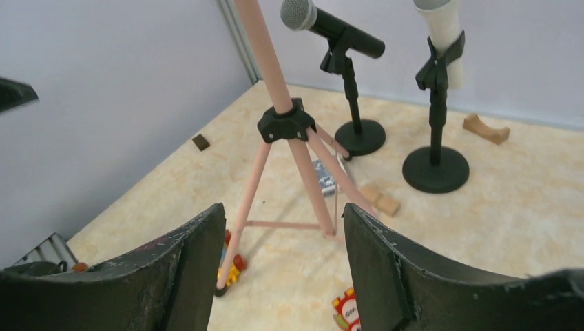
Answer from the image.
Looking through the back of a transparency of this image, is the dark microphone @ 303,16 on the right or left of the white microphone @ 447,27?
Right.
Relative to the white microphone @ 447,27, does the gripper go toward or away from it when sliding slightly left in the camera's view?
Away from.
